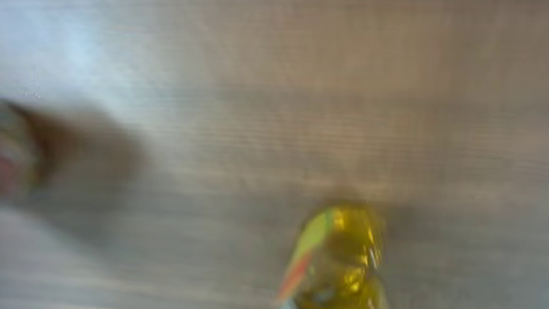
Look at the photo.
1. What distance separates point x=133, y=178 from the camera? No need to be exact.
It's 260 mm away.
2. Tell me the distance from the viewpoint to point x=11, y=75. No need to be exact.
Depth: 266 mm.
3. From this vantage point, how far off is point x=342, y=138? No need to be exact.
Depth: 236 mm.
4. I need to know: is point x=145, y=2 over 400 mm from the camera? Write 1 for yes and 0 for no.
0
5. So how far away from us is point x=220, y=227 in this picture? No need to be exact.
255 mm.
